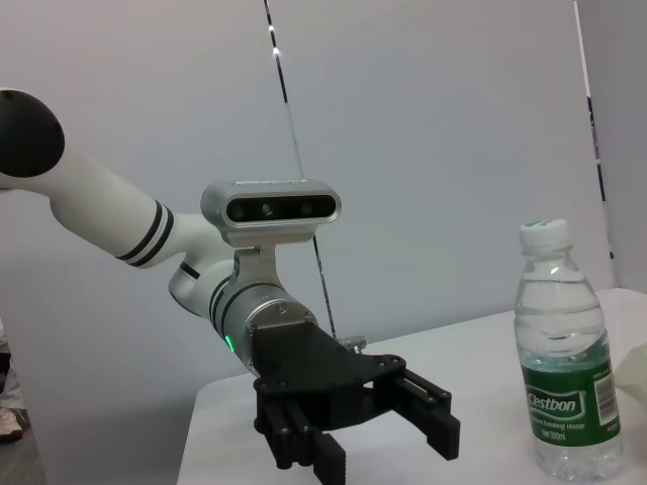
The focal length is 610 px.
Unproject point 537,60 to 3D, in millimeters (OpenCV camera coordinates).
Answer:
(276, -246, 824)

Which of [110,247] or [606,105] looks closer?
[110,247]

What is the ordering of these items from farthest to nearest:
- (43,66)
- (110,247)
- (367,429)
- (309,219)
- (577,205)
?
(577,205), (43,66), (367,429), (110,247), (309,219)

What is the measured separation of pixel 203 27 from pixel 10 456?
193.7 centimetres

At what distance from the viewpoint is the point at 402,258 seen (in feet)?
2.79

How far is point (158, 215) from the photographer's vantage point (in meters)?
0.52

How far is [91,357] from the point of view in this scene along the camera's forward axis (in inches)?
31.49

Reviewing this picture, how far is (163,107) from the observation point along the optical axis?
787 mm

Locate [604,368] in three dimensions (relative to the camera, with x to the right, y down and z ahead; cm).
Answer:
(18.1, 8.2, 40.8)

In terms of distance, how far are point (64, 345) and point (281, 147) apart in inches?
14.91

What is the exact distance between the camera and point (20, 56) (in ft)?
2.48

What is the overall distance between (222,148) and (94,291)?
9.75 inches

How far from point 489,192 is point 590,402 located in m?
0.47

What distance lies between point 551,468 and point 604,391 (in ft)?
0.23

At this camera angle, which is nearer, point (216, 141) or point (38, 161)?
point (38, 161)

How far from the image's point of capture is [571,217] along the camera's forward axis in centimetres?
85.8

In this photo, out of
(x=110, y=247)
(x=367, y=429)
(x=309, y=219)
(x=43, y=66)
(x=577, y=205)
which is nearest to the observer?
(x=309, y=219)

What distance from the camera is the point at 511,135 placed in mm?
836

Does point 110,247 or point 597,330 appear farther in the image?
point 110,247

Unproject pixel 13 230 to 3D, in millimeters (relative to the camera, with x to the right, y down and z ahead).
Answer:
(-393, -16, 767)

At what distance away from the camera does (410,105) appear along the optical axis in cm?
82.0

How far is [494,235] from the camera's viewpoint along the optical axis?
2.806 feet

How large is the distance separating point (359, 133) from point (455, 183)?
14.9cm
